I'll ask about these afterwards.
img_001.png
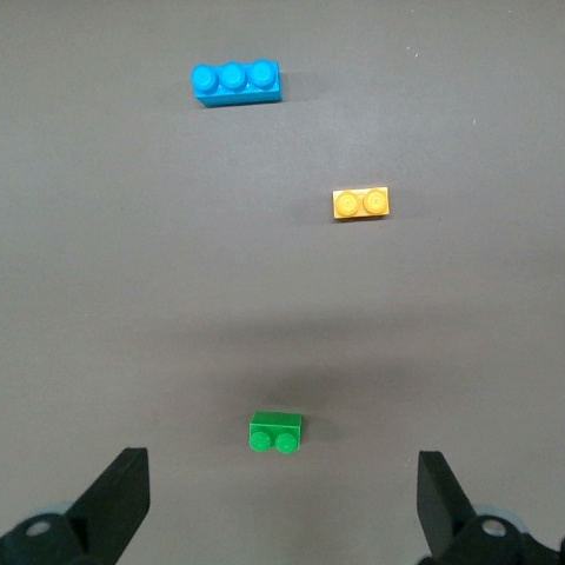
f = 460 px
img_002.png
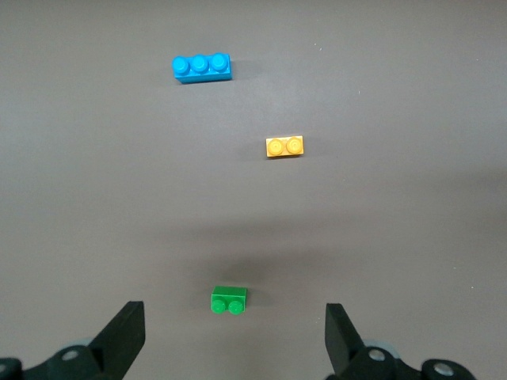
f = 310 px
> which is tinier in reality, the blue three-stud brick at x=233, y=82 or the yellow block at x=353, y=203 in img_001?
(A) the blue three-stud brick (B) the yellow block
(B)
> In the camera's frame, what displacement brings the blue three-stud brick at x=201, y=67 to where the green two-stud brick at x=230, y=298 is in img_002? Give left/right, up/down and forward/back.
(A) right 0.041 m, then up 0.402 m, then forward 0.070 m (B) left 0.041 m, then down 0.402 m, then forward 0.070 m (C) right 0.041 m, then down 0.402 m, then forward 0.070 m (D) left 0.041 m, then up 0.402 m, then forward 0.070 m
(C)
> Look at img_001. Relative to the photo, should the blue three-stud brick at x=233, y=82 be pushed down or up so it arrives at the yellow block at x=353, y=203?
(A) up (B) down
(B)
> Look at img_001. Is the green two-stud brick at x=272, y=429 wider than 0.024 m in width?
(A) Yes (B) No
(A)
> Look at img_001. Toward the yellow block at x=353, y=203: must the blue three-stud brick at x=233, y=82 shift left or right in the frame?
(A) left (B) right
(B)
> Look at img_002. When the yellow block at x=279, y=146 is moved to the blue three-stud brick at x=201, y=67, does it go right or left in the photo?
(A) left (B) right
(A)
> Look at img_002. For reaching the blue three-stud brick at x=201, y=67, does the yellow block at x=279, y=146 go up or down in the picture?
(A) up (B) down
(A)
